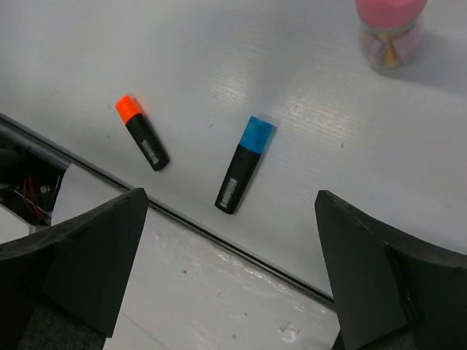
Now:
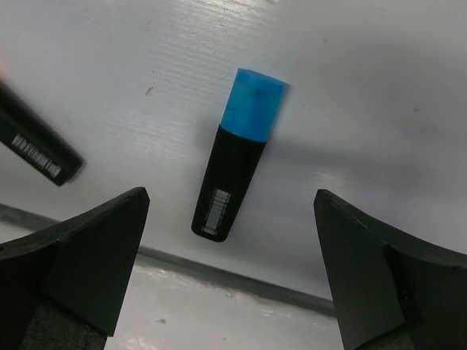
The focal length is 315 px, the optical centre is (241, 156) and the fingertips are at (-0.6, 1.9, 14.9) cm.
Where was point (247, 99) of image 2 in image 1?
[254, 130]
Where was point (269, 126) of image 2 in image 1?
[263, 146]
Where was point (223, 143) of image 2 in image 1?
[238, 151]
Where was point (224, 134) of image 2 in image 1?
[240, 147]
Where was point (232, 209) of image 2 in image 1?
[239, 193]
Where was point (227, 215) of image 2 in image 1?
[235, 195]
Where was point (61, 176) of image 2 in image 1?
[157, 164]
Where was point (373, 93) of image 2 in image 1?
[319, 134]
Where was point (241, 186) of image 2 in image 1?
[245, 178]
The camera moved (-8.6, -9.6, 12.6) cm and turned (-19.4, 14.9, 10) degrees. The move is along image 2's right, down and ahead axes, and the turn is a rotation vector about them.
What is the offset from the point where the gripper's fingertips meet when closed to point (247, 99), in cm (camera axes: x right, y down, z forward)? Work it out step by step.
Match in image 1: (254, 130)
Lens distortion: small
Corrected for the turn = (254, 130) rotated by (19.4, -14.9, -10) degrees = (152, 18)
Disparity in x = 152 - 247 = -95 px
Pixels from centre = 152 - 241 = -89 px
Depth = (focal length * move right - pixels from centre * move ahead) / disparity = (315 * (-8.6) - (-89) * 12.6) / (-95) = (-2709 - (-1121.4)) / (-95) = -1587.6 / (-95) = 16.7 cm
Right of the camera = (x - centre x) * depth / focal length = (247 - 241) * 16.7 / 315 = 0.3 cm
Down from the camera = (y - centre y) * depth / focal length = (99 - 156) * 16.7 / 315 = -3.0 cm
Offset = (right, down, depth) - fingertips = (0.3, -3.0, 16.7) - (-0.6, 1.9, 14.9) = (0.9, -4.9, 1.8) cm
Between the fingers? no
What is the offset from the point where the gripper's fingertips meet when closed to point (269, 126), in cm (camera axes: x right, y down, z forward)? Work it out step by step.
Match in image 1: (263, 146)
Lens distortion: small
Corrected for the turn = (263, 146) rotated by (19.4, -14.9, -10) degrees = (166, 36)
Disparity in x = 166 - 269 = -103 px
Pixels from centre = 166 - 241 = -75 px
Depth = (focal length * move right - pixels from centre * move ahead) / disparity = (315 * (-8.6) - (-75) * 12.6) / (-103) = (-2709 - (-945)) / (-103) = -1764 / (-103) = 17.1 cm
Right of the camera = (x - centre x) * depth / focal length = (269 - 241) * 17.1 / 315 = 1.5 cm
Down from the camera = (y - centre y) * depth / focal length = (126 - 156) * 17.1 / 315 = -1.6 cm
Offset = (right, down, depth) - fingertips = (1.5, -1.6, 17.1) - (-0.6, 1.9, 14.9) = (2.1, -3.5, 2.2) cm
Between the fingers? no
